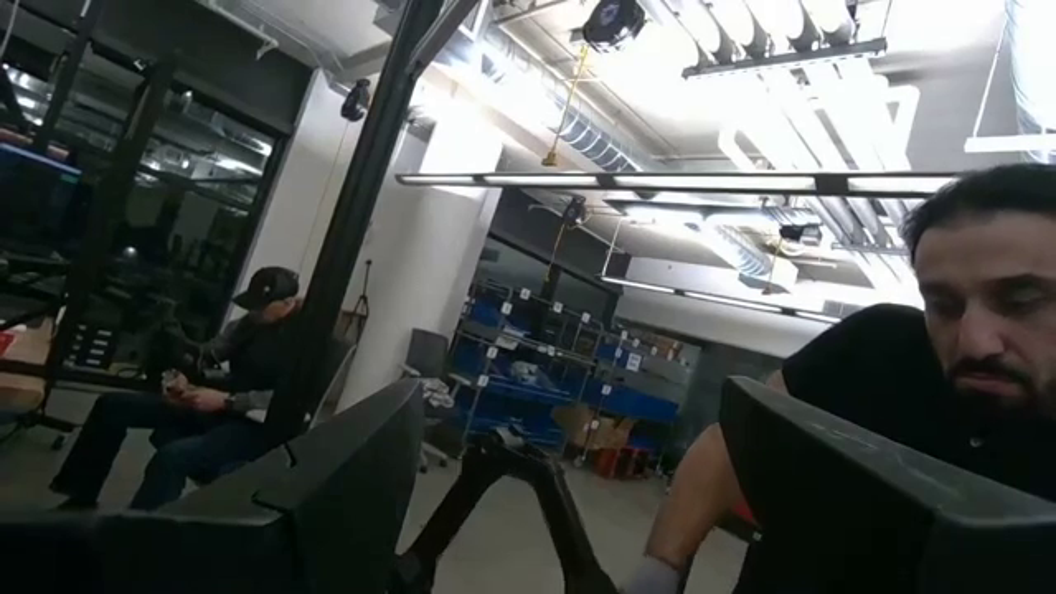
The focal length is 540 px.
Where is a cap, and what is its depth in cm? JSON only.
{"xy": [273, 282], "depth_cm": 236.9}
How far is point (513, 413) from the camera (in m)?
5.097
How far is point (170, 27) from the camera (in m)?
4.208
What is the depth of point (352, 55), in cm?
437.5
